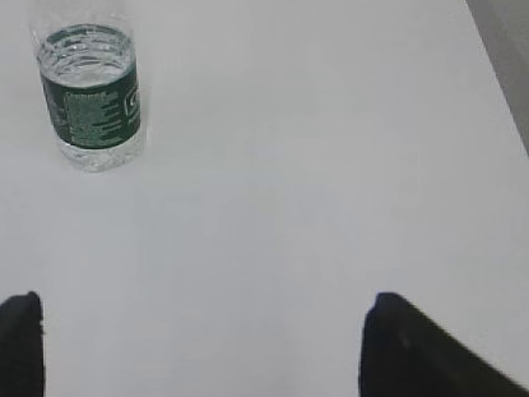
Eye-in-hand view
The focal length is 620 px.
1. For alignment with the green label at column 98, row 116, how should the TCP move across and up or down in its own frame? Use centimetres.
left by 5.6 cm, down by 4.7 cm
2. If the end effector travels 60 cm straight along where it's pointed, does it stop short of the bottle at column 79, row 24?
no
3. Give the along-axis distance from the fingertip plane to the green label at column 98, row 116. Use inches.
roughly 10.4 in
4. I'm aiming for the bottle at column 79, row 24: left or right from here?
left
